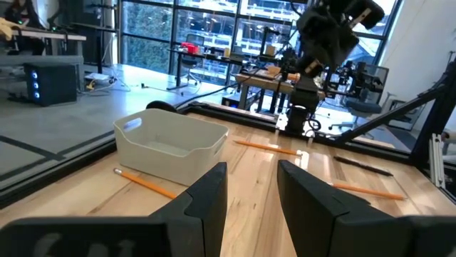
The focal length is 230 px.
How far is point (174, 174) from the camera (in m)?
0.409
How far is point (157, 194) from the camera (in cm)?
37.6
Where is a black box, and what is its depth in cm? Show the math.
Location: (53, 79)
Endpoints: (50, 63), (53, 103)
Span in pixels = √((53 - 50)² + (103 - 63)²) = 40 px
True span ≈ 50.3 cm
Depth = focal length × true span / span in pixels = 230 × 50.3 / 40 = 289.2 cm
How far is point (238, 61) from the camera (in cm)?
377.0
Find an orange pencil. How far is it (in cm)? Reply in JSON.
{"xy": [149, 185], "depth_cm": 39.0}
